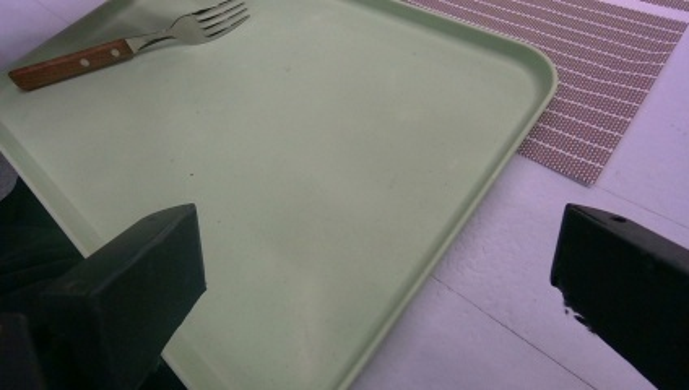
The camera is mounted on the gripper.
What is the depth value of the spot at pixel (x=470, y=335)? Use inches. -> 6.3 in.
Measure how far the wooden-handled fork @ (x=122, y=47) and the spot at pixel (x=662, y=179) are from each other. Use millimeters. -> 387 mm.
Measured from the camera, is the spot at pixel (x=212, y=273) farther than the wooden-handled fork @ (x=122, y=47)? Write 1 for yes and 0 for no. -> 0
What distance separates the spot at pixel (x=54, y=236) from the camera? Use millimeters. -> 236 mm.
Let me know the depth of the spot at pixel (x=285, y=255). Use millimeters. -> 190 mm.
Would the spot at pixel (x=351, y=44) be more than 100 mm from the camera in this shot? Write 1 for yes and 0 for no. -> 1
